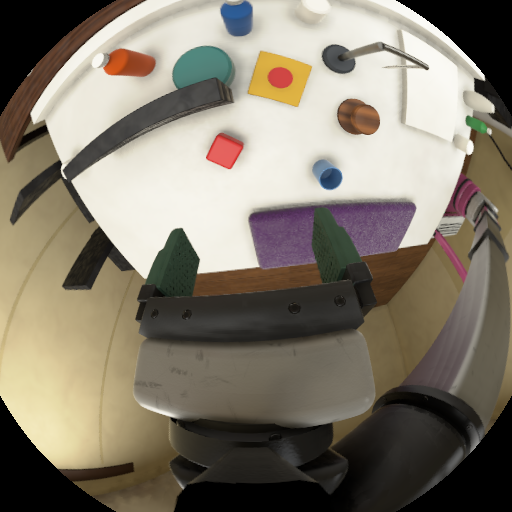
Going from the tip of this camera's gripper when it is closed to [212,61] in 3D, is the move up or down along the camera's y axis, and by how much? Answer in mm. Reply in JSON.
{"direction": "up", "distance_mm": 385}

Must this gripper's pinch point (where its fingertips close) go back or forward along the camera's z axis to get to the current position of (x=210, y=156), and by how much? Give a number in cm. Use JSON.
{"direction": "forward", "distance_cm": 24.7}

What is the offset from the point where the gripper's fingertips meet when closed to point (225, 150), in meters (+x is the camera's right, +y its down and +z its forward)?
(-0.069, -0.241, 0.239)

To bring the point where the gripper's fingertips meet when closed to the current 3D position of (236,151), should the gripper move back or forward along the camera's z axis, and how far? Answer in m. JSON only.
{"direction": "forward", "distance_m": 0.242}

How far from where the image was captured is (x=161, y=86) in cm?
24.8

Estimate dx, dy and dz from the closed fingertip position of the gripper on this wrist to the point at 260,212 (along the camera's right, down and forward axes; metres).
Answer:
(0.019, -0.124, 0.419)

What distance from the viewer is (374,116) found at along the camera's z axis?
261 millimetres

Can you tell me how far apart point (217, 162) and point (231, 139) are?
0.069 metres

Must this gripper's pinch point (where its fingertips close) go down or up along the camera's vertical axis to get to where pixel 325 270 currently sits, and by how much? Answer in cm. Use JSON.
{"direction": "down", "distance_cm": 2.4}

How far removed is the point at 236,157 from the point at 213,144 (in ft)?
0.219

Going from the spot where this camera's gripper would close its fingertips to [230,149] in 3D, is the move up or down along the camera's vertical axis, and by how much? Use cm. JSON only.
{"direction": "up", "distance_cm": 24.2}

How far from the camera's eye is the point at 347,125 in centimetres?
33.6

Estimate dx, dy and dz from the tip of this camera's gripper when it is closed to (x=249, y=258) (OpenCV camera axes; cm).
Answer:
(-2.3, 2.6, 62.4)

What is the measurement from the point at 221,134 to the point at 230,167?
0.091m

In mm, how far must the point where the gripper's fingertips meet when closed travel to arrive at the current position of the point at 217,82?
232

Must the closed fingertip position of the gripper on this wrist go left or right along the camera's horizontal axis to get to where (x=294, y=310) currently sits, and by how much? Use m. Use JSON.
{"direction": "right", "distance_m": 0.019}

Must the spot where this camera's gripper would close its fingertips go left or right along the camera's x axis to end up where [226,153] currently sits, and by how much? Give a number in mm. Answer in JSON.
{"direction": "left", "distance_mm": 67}

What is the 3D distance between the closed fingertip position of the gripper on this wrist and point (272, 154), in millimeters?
402

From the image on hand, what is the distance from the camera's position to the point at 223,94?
0.622 ft

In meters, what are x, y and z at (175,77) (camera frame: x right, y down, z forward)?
(-0.173, -0.384, 0.206)
